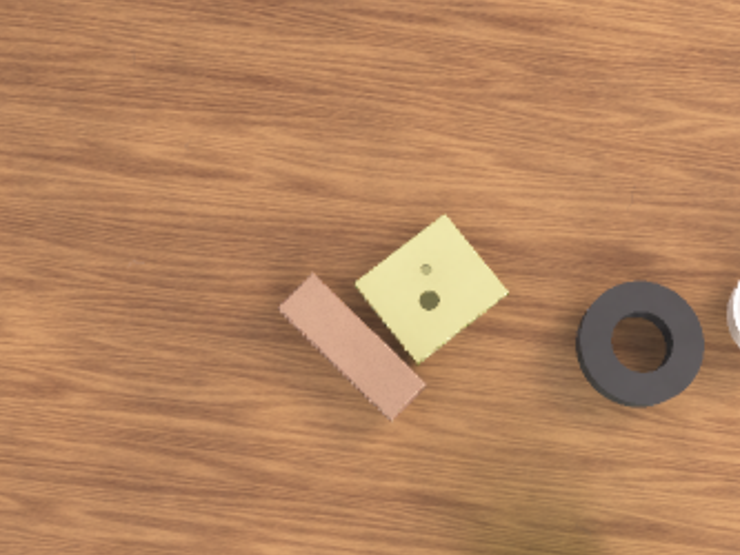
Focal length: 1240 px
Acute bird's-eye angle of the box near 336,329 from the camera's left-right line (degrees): 45
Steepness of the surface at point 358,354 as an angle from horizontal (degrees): 0
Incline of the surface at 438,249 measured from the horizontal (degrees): 0
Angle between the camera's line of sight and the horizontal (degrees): 79
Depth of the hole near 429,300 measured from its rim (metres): 0.009
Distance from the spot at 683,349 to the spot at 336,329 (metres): 0.180
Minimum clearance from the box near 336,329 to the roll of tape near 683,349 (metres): 0.082
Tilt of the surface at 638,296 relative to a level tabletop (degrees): 0
